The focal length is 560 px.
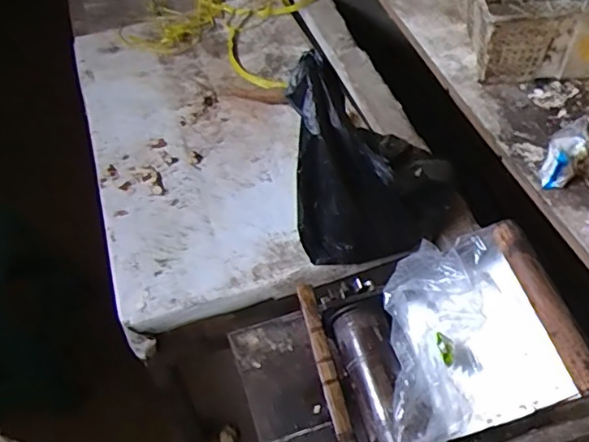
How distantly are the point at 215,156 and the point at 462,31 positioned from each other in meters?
0.621

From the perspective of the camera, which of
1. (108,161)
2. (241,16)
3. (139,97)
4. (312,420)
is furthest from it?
(241,16)

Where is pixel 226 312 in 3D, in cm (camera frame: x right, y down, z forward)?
(-11.2, 15.0, 91.4)

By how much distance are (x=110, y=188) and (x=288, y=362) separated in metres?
0.510

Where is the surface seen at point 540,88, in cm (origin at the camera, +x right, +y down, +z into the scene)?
(49.2, -26.5, 111.4)

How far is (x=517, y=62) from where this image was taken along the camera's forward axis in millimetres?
1090

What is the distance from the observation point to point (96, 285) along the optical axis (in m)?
1.509

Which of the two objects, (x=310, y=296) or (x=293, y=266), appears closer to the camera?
(x=310, y=296)

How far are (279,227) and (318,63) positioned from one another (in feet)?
0.964

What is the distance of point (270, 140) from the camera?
1.121 m

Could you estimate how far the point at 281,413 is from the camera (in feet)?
2.485

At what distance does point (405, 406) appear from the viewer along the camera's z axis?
0.497m

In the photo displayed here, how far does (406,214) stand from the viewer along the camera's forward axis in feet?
2.765

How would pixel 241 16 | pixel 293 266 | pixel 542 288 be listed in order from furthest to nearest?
1. pixel 241 16
2. pixel 293 266
3. pixel 542 288

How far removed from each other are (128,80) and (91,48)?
0.603 feet

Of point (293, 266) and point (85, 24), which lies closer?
point (293, 266)

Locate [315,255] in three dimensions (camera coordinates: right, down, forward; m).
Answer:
(0.034, 0.056, 0.909)

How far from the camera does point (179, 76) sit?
1277 mm

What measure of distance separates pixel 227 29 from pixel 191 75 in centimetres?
19.7

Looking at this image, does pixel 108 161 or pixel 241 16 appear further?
pixel 241 16

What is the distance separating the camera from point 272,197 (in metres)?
1.022

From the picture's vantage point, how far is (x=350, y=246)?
88.5 cm

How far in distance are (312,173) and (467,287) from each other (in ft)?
1.273
